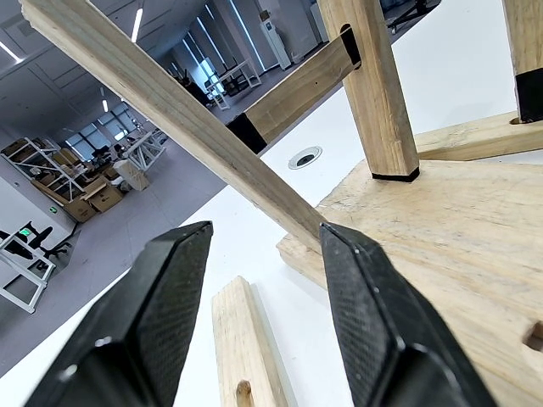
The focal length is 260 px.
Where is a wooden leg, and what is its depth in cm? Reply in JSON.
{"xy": [72, 25], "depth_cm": 10.2}
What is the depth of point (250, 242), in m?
0.31
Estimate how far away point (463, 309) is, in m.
0.12
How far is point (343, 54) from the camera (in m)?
0.17
